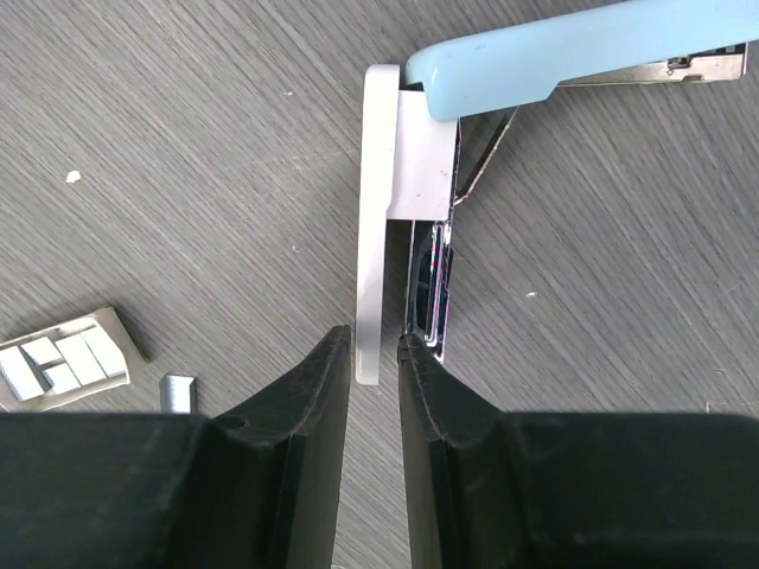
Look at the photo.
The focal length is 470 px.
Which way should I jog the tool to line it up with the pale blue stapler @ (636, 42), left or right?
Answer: Right
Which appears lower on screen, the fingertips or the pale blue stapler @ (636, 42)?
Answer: The fingertips
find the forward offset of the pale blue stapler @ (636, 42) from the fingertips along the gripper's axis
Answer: ~4.6cm
